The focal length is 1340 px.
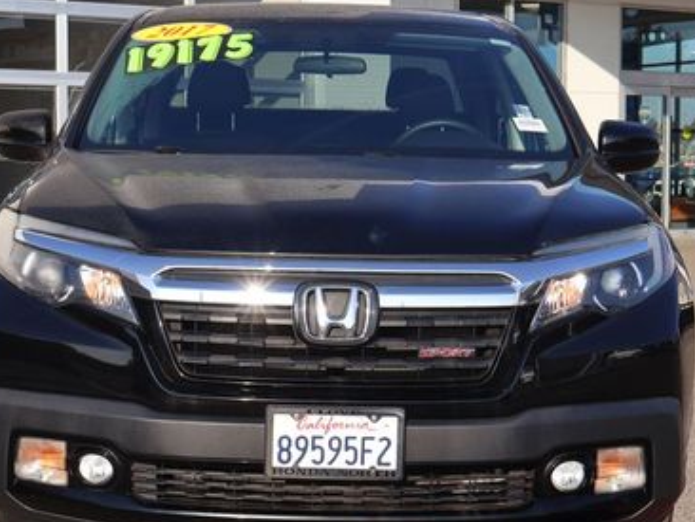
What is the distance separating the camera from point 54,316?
10.7ft

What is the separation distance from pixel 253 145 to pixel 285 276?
1.09m

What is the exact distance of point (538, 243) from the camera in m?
3.37

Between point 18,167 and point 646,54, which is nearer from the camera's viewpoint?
point 18,167

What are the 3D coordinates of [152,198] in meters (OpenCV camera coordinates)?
(-0.52, -0.17, 3.53)

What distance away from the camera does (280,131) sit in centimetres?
437

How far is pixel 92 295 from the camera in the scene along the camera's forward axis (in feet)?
10.7

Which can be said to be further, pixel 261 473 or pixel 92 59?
pixel 92 59

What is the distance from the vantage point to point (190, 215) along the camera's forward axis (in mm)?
3398

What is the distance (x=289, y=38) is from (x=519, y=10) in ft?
42.2

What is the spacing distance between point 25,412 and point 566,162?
6.27ft

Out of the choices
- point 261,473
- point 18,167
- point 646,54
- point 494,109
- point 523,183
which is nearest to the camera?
point 261,473

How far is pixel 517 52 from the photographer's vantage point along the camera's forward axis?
4.96 metres

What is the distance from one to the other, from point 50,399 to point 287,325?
60 cm

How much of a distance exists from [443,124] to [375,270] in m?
1.37

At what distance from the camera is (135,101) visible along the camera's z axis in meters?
4.55

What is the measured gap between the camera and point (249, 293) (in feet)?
10.5

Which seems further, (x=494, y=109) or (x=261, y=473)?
(x=494, y=109)

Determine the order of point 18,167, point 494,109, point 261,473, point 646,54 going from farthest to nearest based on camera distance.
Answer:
1. point 646,54
2. point 18,167
3. point 494,109
4. point 261,473

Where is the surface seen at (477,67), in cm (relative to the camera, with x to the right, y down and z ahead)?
(47, -70, 484)

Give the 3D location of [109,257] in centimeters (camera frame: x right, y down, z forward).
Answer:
(-59, -1, 329)

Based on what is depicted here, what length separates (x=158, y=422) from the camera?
10.3ft

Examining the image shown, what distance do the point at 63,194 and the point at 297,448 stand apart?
3.39 feet
